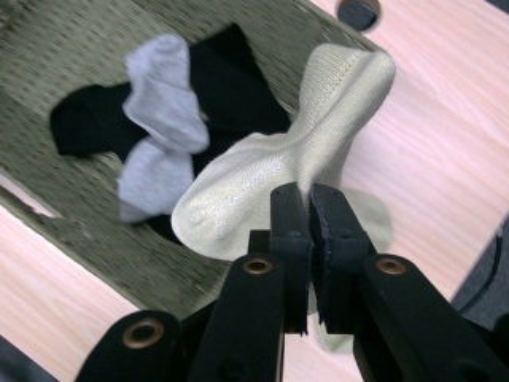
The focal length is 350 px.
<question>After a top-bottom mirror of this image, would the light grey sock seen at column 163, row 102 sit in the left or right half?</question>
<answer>left</answer>
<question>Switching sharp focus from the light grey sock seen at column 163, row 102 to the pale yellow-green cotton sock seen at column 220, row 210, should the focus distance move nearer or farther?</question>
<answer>nearer</answer>
